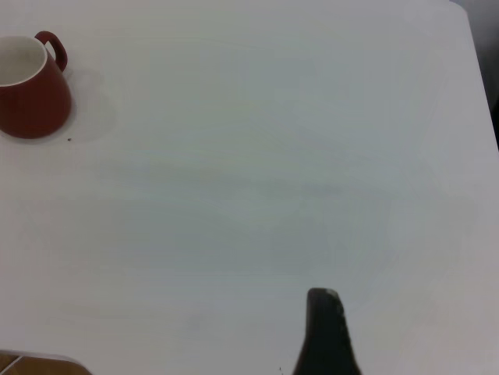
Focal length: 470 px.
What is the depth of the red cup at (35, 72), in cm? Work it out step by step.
Physical span ≈ 11.2 cm
Edges: (35, 36), (35, 137)
Span in the image = 137 - 36 = 101 px
Distance = focal length * physical span / span in the image = 470 * 11.2 / 101 = 52.1 cm
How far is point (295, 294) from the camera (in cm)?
47.9
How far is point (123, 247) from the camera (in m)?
0.50
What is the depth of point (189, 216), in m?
0.52
